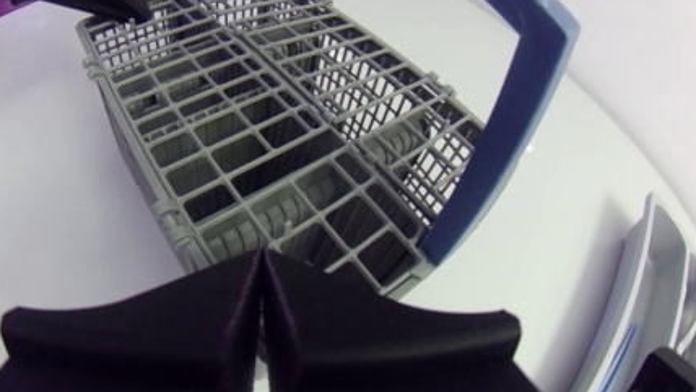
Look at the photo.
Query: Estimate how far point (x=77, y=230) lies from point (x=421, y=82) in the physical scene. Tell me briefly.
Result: That's roughly 243 mm.
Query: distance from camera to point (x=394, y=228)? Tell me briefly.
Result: That's 120 mm.
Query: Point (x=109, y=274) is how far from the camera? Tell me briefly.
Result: About 202 mm from the camera.
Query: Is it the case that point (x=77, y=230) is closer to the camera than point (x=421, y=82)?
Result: No
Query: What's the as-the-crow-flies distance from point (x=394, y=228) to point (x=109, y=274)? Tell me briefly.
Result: It's about 191 mm.
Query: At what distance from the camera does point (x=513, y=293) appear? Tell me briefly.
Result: Approximately 271 mm.
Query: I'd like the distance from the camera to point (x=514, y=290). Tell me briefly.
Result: 273 mm.
